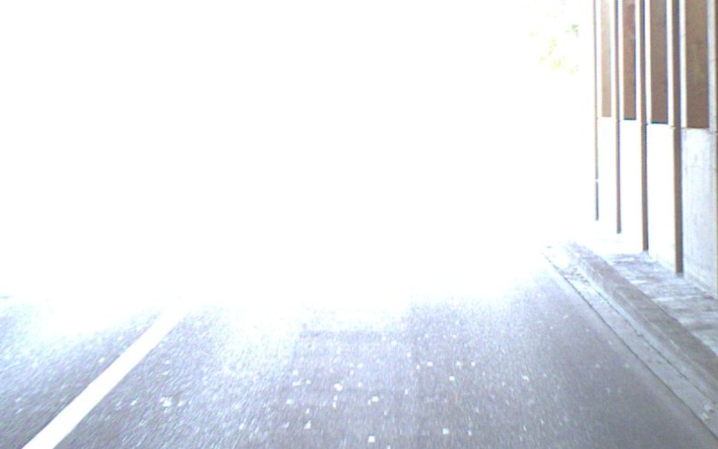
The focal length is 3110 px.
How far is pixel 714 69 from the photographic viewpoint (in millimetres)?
22185

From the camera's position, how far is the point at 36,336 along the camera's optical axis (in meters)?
19.6

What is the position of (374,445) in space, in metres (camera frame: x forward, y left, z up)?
(13.37, -0.07, -0.94)

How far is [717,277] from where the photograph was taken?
22014 millimetres

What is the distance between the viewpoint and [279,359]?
58.3 feet

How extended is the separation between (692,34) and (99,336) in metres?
7.66

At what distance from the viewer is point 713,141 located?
22210 millimetres

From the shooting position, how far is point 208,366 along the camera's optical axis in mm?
17127

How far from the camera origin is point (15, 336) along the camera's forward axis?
770 inches

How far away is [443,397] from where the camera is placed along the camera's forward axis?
15577mm

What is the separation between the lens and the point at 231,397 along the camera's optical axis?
607 inches

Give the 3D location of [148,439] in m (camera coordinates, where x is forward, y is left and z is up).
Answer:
(13.44, 0.91, -0.92)

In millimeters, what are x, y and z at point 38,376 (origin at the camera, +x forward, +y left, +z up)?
(16675, 1714, -808)

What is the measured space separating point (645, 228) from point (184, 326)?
33.6ft

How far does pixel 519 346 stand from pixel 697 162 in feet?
16.9
